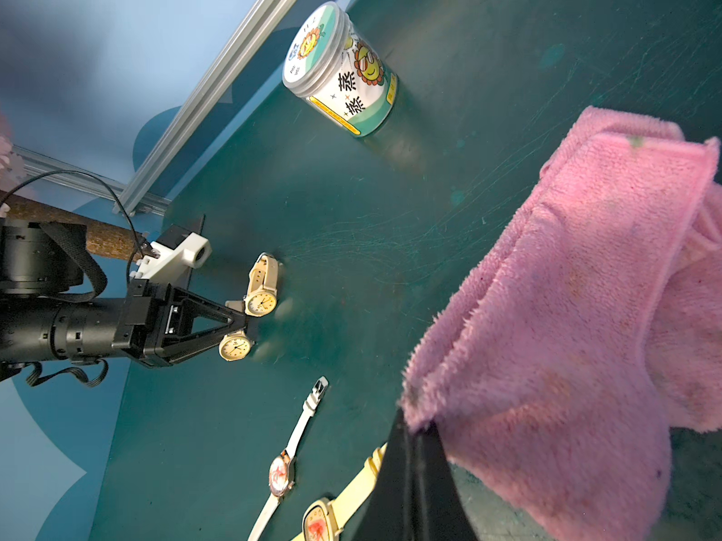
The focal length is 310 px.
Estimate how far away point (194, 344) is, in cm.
32.3
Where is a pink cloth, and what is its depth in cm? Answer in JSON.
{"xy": [639, 315], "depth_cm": 13.6}
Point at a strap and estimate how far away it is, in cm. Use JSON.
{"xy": [272, 502], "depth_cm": 27.6}
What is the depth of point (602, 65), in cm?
20.3
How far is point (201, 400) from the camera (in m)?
0.41
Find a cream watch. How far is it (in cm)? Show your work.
Location: (260, 300)
Edges: (259, 316), (262, 253)
Size in the image = sqrt((262 - 259)^2 + (316 - 253)^2) = 63 px
Physical size ≈ 7.4 cm
Distance = focal length * physical size / size in the image = 310 * 7.4 / 63 = 36.4 cm
